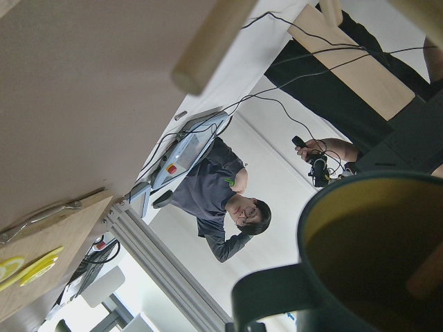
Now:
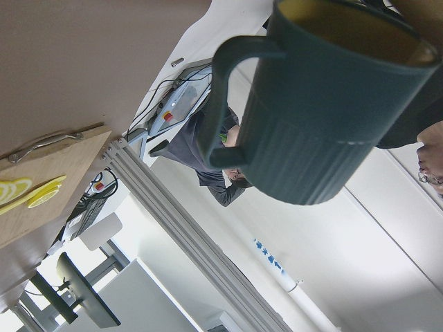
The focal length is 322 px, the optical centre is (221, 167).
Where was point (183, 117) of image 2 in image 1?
[187, 167]
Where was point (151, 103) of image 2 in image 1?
[154, 156]
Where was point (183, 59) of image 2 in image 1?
[186, 112]
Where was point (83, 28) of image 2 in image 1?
[81, 97]
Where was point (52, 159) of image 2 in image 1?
[48, 233]
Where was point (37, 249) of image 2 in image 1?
[35, 318]
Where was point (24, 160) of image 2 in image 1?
[15, 239]
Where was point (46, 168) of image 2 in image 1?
[40, 243]
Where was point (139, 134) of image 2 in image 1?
[142, 188]
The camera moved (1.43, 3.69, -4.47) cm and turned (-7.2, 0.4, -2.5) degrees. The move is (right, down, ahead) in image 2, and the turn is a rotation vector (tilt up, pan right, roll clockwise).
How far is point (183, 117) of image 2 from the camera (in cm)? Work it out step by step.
Match in image 1: (187, 167)
Lens distortion: small
Without the rotation = (187, 167) rotated by (7.2, -0.4, 2.5) degrees = (185, 125)
Parallax in y = 125 - 117 = 8 px, too small to triangulate
Depth by eye ≈ 121.8 cm
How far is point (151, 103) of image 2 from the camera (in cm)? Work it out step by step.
Match in image 1: (154, 156)
Lens distortion: small
Without the rotation = (154, 156) rotated by (7.2, -0.4, 2.5) degrees = (152, 112)
Parallax in y = 112 - 103 = 9 px, too small to triangulate
Depth by eye ≈ 96.3 cm
